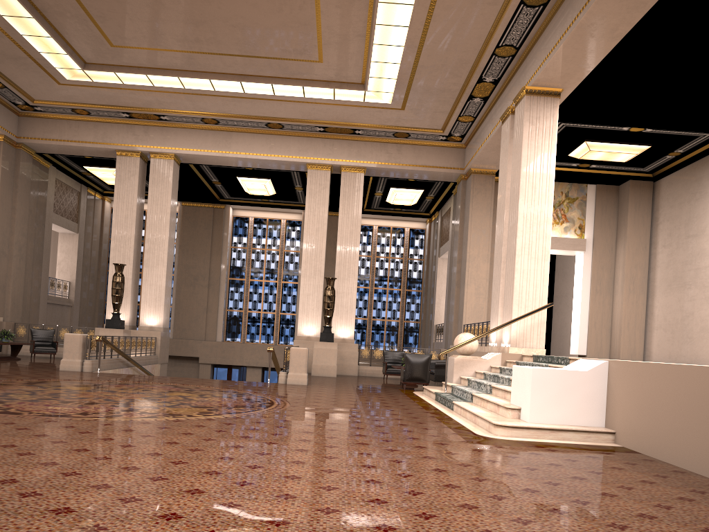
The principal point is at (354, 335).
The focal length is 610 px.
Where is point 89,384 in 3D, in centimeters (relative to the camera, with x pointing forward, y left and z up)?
(1036, 450, -83)

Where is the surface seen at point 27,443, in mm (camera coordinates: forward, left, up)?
(4939, 2649, -871)

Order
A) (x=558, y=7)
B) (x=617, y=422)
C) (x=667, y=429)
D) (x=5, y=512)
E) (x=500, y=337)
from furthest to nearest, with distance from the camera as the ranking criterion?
1. (x=500, y=337)
2. (x=558, y=7)
3. (x=617, y=422)
4. (x=667, y=429)
5. (x=5, y=512)

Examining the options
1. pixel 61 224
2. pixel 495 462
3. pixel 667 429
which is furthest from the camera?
pixel 61 224

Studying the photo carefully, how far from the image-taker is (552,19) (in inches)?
438

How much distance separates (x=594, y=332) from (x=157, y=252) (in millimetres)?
13590

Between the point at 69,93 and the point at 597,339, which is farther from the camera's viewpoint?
the point at 597,339

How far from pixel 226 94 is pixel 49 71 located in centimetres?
434

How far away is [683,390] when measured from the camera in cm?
576

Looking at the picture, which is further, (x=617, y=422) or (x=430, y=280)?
(x=430, y=280)

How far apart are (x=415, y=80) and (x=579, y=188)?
7221 mm

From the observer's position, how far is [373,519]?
11.2 feet

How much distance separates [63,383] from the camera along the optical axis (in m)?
10.3

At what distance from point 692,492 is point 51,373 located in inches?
454

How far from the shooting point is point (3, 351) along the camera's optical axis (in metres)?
18.1

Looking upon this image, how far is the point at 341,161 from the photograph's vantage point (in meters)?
18.5

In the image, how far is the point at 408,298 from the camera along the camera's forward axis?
1026 inches

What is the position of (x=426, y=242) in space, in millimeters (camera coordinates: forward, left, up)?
(25883, -3041, 3955)

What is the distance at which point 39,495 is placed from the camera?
347 cm

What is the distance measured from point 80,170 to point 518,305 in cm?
1690

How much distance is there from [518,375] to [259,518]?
5.33m

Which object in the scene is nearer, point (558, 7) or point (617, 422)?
point (617, 422)

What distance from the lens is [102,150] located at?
18564 mm
